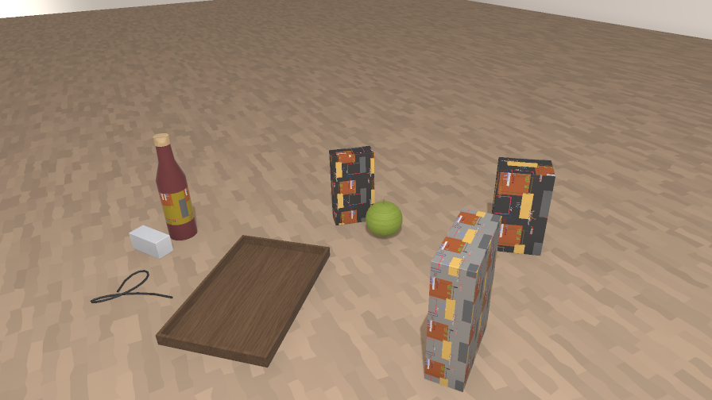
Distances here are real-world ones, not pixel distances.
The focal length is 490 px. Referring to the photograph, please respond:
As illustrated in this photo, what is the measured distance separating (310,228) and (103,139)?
0.928m

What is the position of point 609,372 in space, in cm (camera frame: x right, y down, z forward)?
(37.3, 25.5, 72.3)

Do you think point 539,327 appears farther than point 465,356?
Yes

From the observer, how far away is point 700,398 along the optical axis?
0.679 metres

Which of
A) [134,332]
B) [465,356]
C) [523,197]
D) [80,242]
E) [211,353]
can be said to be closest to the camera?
[465,356]

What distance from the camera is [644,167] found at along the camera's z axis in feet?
4.325

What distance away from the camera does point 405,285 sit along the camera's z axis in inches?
35.88

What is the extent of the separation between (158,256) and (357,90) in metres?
1.232

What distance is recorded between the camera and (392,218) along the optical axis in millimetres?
1014

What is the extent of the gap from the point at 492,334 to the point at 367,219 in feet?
1.170

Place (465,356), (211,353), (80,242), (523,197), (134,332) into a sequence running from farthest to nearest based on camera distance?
(80,242) > (523,197) > (134,332) > (211,353) > (465,356)

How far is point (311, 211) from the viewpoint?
3.803 ft

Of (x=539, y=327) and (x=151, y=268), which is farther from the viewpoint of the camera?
(x=151, y=268)

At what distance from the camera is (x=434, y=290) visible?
637 mm

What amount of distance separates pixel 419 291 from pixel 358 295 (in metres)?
0.111

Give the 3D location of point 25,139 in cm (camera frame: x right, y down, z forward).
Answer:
(-109.6, -20.2, 162.7)

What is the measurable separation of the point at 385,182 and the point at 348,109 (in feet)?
1.980

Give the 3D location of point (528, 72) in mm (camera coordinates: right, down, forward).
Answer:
(768, -567, 2178)

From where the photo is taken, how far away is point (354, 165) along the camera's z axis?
1039 millimetres

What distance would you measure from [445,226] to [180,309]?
22.45 inches

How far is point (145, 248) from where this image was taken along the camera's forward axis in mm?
1015

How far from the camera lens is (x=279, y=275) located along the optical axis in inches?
37.09
